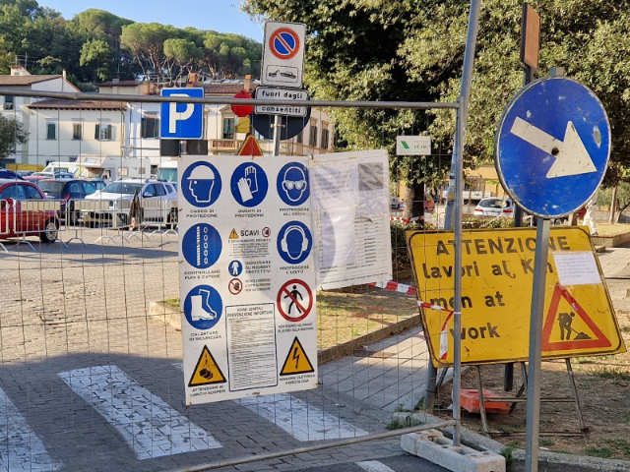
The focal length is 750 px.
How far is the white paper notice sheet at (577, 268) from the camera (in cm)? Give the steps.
Endpoints: (555, 268), (598, 268)
Physical size ≈ 34.9 cm
Size in pixels = 598 − 555 = 43 px
Distance from the camera = focal length × physical size ÷ size in pixels = 750 × 34.9 ÷ 43 = 608.7 cm
